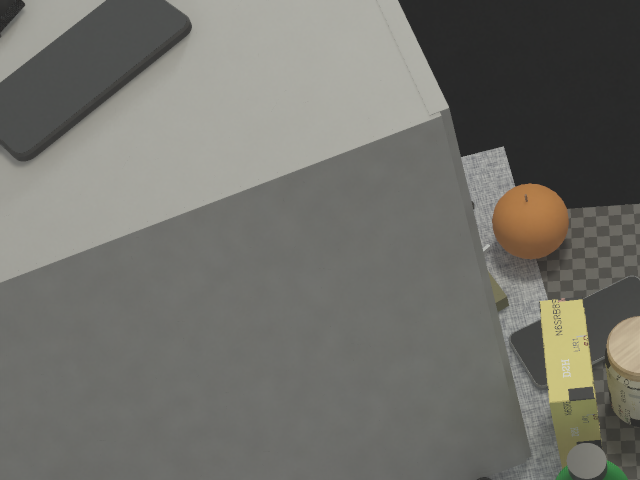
Relative to the point at <192, 117>, how far back does the box @ <569, 374> sit? -> 20.6 centimetres, approximately.
How far does the camera sit from the point at <623, 365>? -> About 112.6 centimetres.
Find the depth of the point at <463, 105>. -> I'd estimate 167.5 centimetres.
Along the viewing direction, how far away is the point at <513, 416>? -> Roughly 113.0 centimetres.
Is the point at <562, 437> more in the foreground than the point at <562, 173>? (Y/N) -> Y
How far away does the point at <144, 470> sit from the point where this was shot? -> I'd say 103.0 centimetres.
